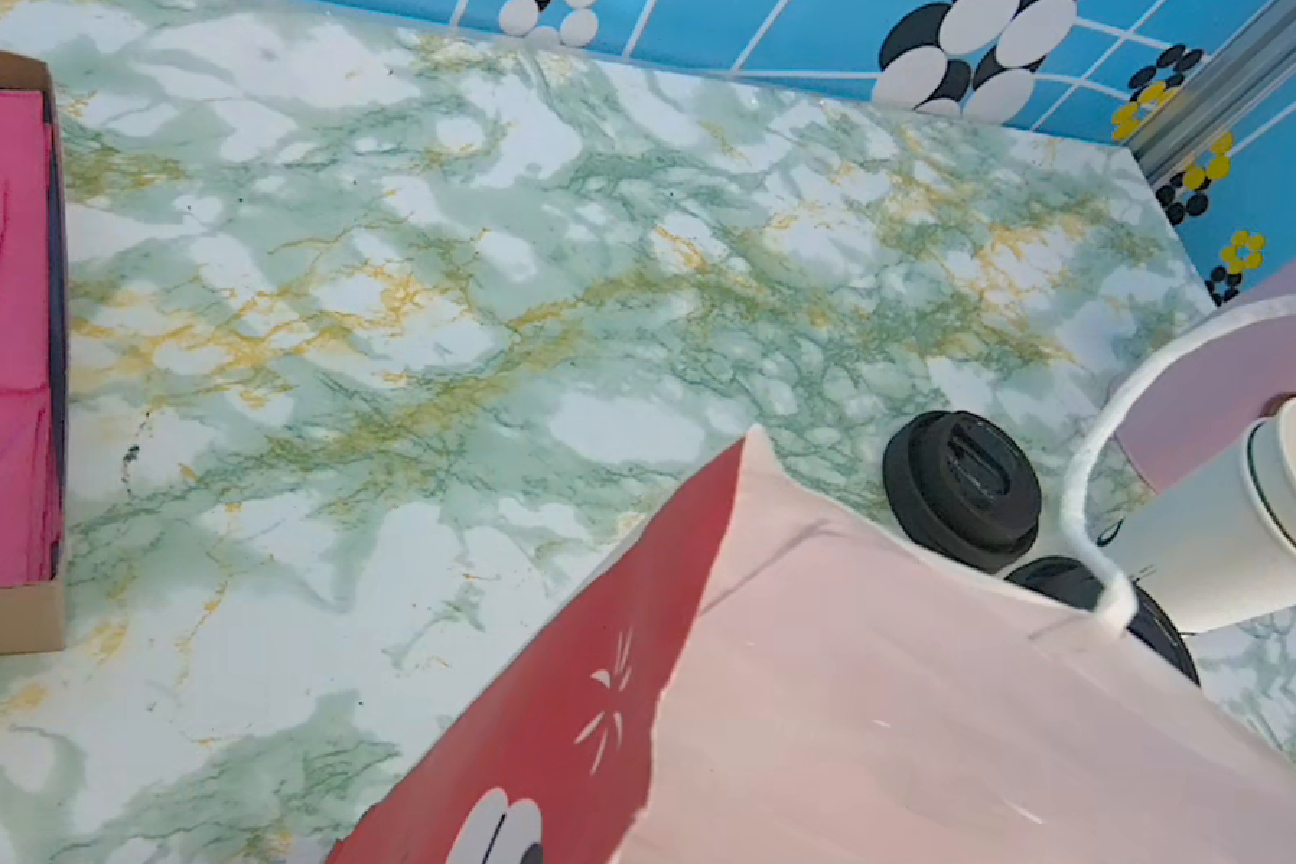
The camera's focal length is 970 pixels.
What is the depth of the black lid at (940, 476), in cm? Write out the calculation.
Physical size ~ 8.6 cm
Opposite edges: (883, 451), (1038, 519)
Size in the image = sqrt((1038 - 883)**2 + (519 - 451)**2) = 169 px
Depth = focal length * physical size / size in the image = 970 * 8.6 / 169 = 49.4 cm
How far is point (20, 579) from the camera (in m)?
0.304
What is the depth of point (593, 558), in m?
0.440
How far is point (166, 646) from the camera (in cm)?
35.7
